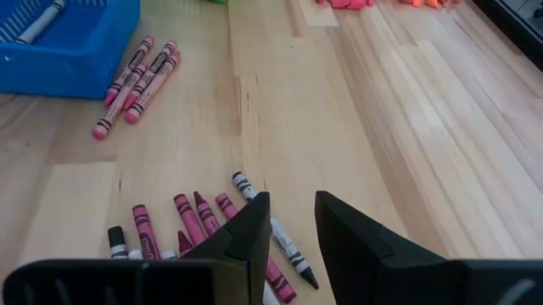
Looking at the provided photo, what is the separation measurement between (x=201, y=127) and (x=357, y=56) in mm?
196

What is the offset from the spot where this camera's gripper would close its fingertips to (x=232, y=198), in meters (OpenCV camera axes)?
(-0.038, 0.013, 0.085)

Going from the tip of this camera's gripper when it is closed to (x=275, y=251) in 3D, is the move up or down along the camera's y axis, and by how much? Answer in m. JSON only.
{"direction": "down", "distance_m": 0.045}

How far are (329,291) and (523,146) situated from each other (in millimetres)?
248

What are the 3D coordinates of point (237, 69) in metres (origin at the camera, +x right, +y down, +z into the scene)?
(-0.033, -0.083, 0.269)

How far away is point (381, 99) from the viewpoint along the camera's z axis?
0.898ft

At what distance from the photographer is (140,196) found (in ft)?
0.61

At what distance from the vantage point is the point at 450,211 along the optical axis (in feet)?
0.70

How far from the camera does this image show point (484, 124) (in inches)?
10.80

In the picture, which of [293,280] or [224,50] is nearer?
[293,280]

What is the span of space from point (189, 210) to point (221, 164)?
4.4 centimetres

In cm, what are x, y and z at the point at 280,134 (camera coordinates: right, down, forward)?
(0.8, -1.7, 23.2)

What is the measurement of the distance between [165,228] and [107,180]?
5.5cm

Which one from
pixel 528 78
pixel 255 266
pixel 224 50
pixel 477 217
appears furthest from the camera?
pixel 528 78

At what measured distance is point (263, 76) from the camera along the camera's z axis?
26.8 centimetres

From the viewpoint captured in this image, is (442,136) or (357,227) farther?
(442,136)

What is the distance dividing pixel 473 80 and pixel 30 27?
1.500ft

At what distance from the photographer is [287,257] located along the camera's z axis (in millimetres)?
176

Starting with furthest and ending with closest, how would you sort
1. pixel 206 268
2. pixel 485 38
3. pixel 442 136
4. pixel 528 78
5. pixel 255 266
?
pixel 485 38, pixel 528 78, pixel 442 136, pixel 255 266, pixel 206 268

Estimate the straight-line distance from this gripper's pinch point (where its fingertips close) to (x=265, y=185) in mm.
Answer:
95

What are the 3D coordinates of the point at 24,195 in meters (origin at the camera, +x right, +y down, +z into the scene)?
(-0.159, 0.027, 0.176)

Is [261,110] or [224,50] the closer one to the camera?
[261,110]

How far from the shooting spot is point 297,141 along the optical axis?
0.756ft

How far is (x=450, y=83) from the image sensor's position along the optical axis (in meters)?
0.30

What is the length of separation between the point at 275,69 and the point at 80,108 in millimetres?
174

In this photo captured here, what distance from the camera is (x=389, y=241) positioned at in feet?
0.21

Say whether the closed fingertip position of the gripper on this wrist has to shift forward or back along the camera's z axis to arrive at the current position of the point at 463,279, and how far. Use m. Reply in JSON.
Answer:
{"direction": "back", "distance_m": 0.074}
